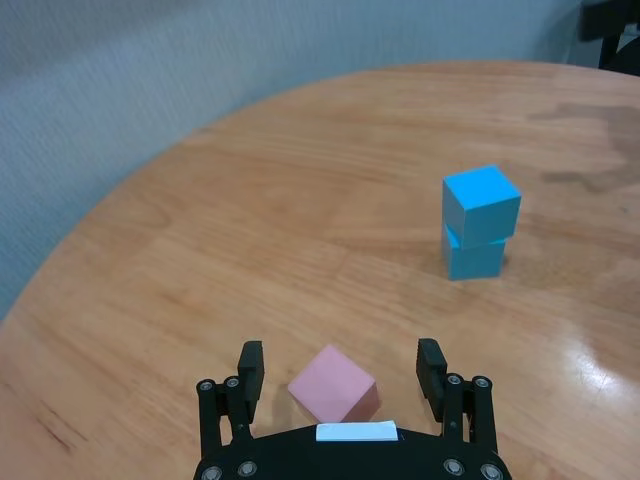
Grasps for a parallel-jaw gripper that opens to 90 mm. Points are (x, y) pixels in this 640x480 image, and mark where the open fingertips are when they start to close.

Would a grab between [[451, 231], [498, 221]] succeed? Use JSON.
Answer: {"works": false, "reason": "too_narrow"}

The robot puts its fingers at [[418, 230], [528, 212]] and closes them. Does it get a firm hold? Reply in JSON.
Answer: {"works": true}

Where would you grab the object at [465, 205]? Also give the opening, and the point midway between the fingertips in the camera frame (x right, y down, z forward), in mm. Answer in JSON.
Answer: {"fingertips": [[428, 235], [522, 217]], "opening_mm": 55, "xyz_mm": [94, -10, 230]}

